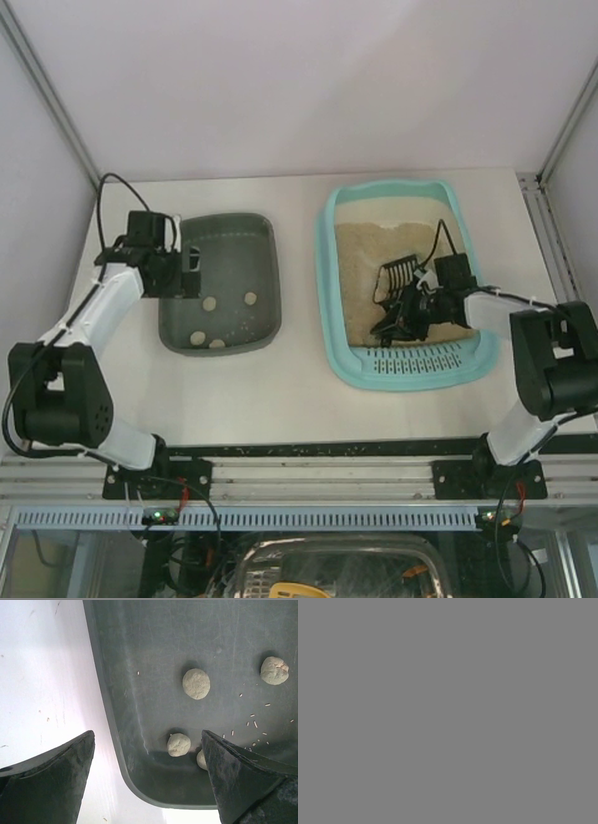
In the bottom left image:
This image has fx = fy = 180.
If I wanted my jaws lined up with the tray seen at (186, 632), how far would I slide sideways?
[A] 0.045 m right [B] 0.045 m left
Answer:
[A] 0.045 m right
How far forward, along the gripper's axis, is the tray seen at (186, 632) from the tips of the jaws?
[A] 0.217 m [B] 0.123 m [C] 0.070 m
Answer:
[B] 0.123 m
